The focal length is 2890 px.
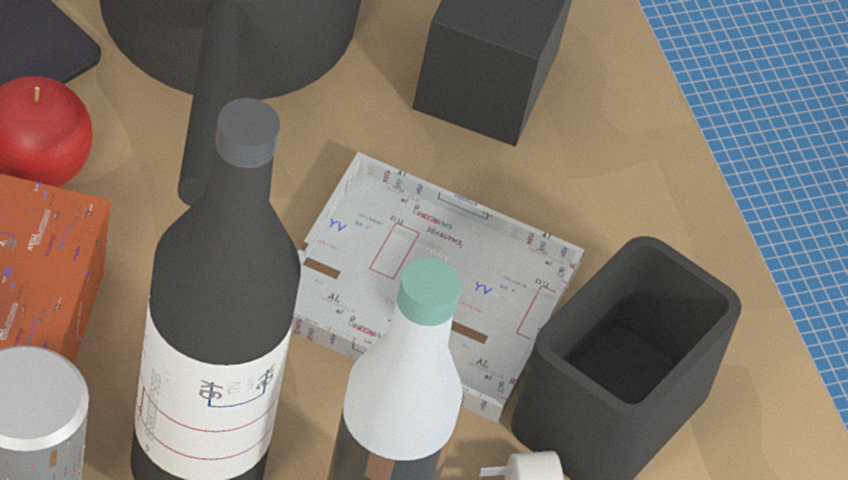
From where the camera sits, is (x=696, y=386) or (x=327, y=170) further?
(x=327, y=170)

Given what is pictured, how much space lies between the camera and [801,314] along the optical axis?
2.922 m

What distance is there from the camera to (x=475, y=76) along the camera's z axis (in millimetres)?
1769

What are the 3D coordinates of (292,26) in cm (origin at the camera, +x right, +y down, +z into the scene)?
(-8.0, -12.9, 174.9)

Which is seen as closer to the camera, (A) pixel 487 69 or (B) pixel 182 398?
(B) pixel 182 398

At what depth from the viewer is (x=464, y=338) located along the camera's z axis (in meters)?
1.705

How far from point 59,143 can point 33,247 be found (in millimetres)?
95

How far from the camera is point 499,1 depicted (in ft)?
5.787

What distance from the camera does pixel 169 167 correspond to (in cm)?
175.6

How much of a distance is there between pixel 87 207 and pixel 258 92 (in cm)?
19.2

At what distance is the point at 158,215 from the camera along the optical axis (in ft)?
5.682

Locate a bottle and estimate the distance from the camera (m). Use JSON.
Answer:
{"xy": [404, 386], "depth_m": 1.476}

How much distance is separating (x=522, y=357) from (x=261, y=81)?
249 millimetres

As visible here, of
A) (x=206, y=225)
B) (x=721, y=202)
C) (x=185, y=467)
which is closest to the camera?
(x=206, y=225)

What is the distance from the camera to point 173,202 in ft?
5.708

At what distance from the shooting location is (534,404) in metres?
1.636

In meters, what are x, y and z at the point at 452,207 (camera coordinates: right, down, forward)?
(0.017, -0.020, 1.760)

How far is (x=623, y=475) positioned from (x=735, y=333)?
14.7 cm
